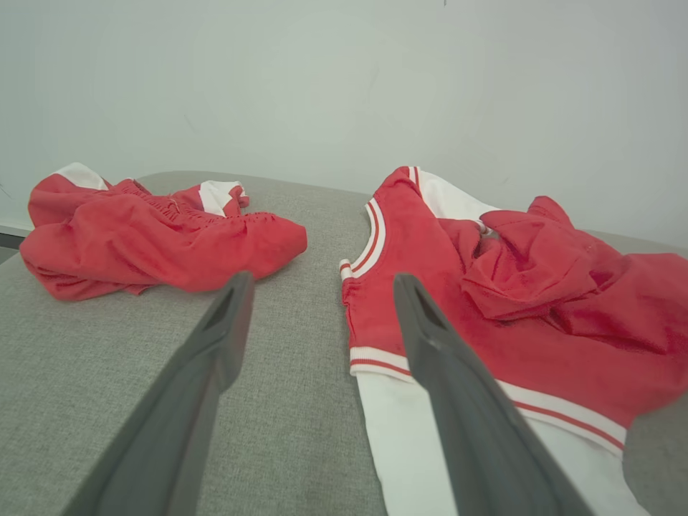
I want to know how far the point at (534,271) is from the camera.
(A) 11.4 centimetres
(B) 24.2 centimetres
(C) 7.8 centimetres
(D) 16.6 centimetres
B
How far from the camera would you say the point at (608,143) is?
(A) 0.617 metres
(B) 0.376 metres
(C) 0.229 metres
A
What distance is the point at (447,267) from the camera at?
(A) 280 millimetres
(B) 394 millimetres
A
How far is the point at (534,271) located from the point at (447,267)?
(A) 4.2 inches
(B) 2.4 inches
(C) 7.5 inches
B
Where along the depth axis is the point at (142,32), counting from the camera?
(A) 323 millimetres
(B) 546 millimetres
B
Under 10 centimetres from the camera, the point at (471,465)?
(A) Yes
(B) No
A
